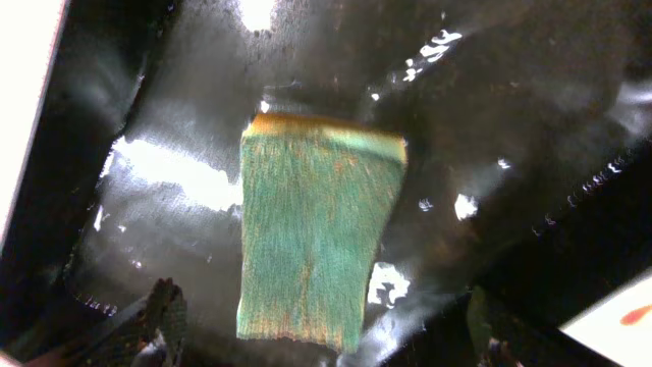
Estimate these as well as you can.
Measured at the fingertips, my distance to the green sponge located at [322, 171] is 4.1 cm.
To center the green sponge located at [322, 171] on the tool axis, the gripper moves 0.1 cm left and 2.7 cm up.
